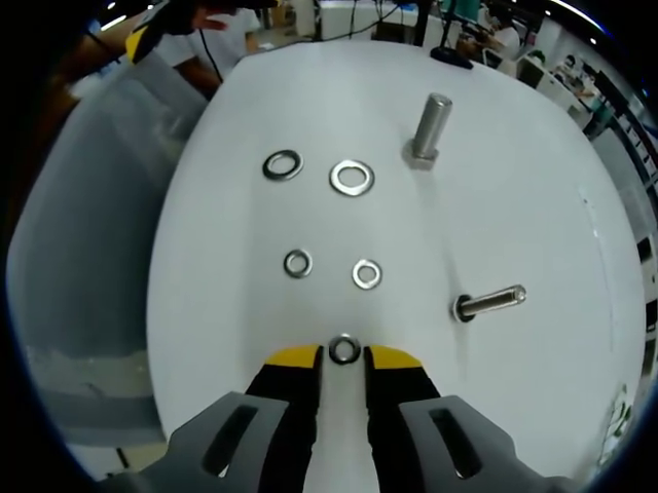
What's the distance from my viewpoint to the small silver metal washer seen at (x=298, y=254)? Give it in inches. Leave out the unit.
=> 5.6
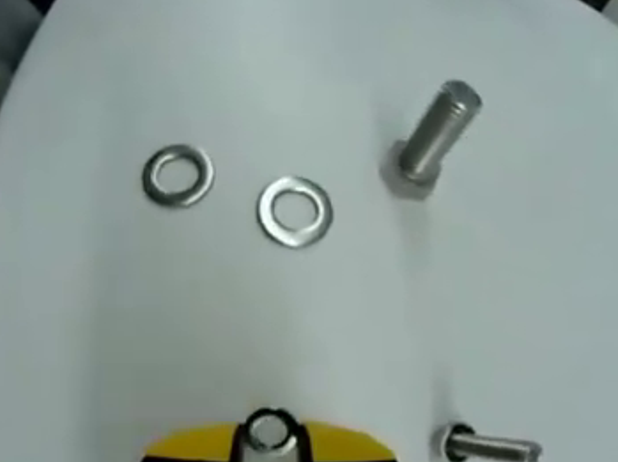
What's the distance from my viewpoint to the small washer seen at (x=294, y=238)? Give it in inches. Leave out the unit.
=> 6.7
